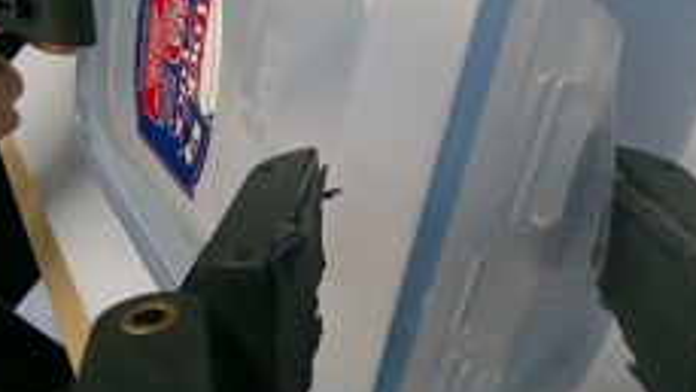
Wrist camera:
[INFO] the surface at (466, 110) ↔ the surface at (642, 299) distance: 34 millimetres
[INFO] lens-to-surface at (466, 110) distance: 71 millimetres
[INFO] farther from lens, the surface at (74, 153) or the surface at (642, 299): the surface at (74, 153)
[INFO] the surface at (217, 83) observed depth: 168 millimetres
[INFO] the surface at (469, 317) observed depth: 84 millimetres
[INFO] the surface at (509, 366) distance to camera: 95 millimetres
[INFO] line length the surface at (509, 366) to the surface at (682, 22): 56 millimetres
